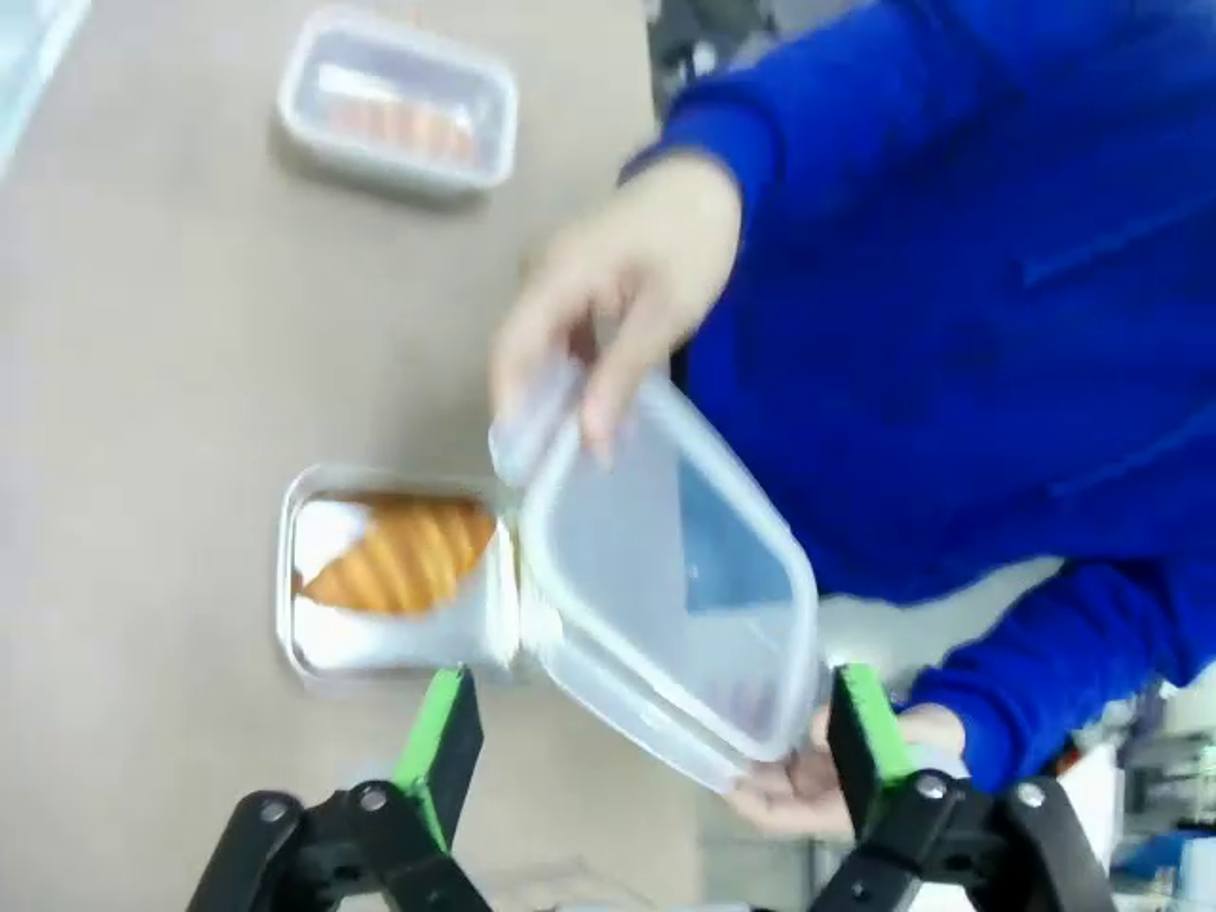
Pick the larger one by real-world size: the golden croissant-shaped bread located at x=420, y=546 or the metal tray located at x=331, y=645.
the metal tray

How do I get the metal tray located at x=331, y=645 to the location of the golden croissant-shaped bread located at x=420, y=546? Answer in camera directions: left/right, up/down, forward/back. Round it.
right 6 cm, up 7 cm, forward 1 cm

